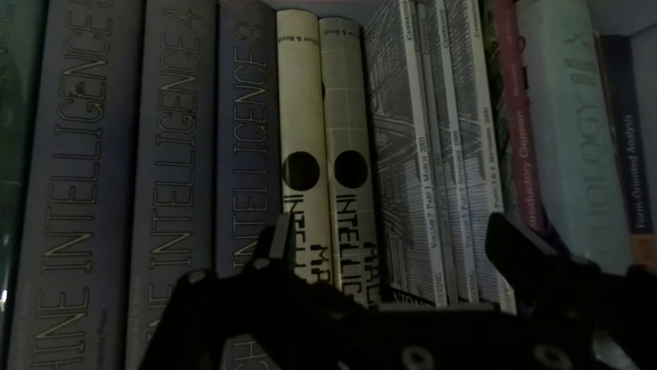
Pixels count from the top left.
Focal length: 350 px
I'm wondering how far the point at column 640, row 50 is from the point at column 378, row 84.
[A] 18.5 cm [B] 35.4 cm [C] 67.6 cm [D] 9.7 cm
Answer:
A
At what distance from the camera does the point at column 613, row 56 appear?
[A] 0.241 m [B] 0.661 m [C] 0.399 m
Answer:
A
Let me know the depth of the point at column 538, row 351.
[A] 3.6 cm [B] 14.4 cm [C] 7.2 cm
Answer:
C
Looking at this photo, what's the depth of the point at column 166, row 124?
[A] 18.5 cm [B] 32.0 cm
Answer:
A
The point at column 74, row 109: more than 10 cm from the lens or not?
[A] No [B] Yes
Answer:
B
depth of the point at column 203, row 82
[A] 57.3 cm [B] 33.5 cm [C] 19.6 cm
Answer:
C
